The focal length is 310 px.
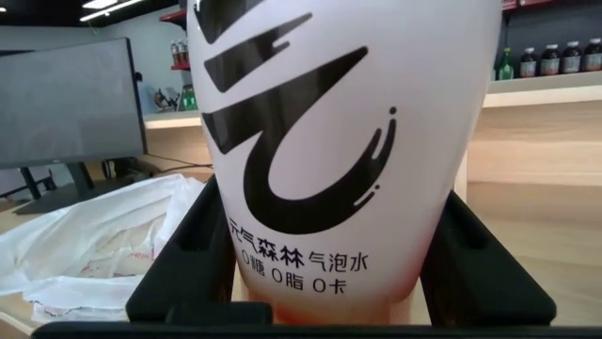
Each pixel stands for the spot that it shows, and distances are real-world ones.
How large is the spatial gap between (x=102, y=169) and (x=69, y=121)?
0.186m

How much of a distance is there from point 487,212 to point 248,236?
44.0cm

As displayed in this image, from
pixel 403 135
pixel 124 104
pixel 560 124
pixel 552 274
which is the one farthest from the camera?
pixel 124 104

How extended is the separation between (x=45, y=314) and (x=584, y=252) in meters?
0.559

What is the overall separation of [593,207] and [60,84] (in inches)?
38.96

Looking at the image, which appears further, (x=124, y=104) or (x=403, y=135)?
(x=124, y=104)

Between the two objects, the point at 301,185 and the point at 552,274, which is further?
the point at 552,274

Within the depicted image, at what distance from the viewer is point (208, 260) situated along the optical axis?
0.263 ft

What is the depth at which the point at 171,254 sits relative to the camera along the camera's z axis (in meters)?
0.081

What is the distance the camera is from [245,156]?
69mm

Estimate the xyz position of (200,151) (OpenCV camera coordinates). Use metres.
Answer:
(-0.227, -0.042, 0.704)

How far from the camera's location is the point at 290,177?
0.067 meters

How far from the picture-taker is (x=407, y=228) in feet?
0.245

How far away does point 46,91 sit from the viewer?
69.0 cm

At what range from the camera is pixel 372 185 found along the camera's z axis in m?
0.066

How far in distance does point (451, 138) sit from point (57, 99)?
0.862 meters

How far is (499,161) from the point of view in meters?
0.433

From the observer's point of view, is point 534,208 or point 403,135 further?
point 534,208

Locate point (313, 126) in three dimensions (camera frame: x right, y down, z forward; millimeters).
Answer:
(3, -8, 61)

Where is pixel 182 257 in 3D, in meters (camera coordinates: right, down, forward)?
(-0.031, 0.023, 0.080)

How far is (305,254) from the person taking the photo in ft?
0.247

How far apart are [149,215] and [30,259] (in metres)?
0.155

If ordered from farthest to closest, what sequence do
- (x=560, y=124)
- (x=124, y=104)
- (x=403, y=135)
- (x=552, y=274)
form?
1. (x=124, y=104)
2. (x=560, y=124)
3. (x=552, y=274)
4. (x=403, y=135)
